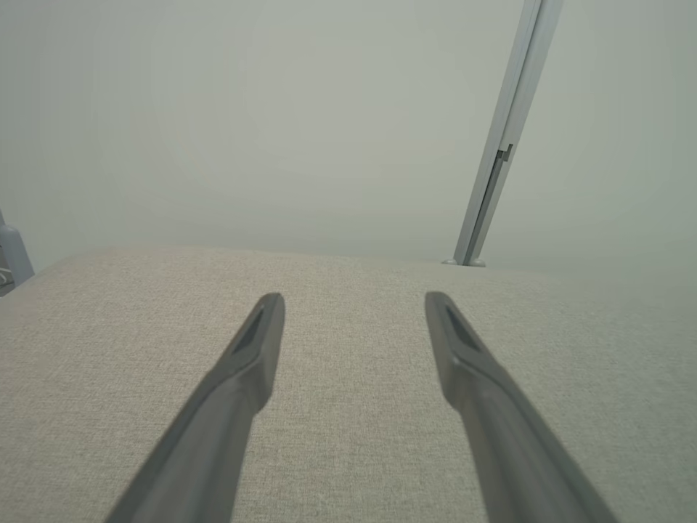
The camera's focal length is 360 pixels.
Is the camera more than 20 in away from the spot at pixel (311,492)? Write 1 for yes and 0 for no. 0
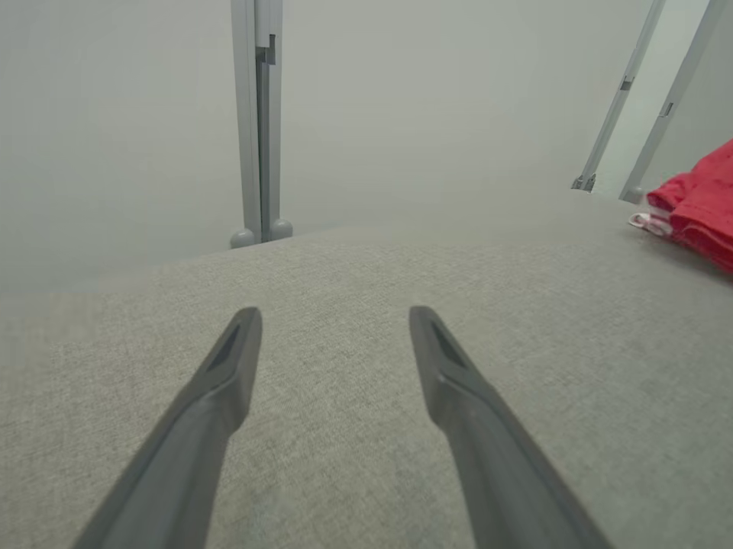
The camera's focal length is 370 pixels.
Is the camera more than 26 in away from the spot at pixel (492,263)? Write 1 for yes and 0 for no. 0
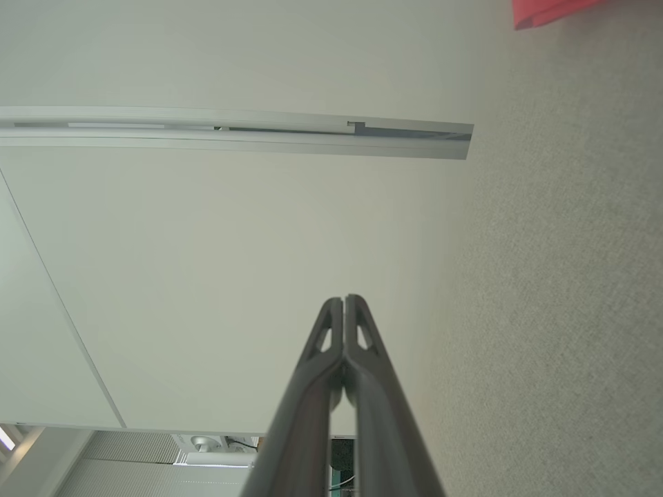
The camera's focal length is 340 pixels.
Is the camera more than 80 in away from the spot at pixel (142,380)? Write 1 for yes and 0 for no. 0
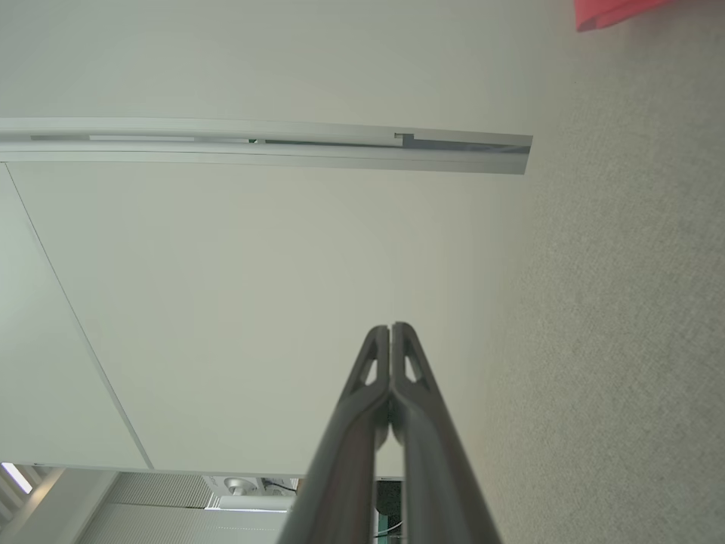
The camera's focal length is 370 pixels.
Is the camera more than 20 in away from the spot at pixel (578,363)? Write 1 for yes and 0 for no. 0
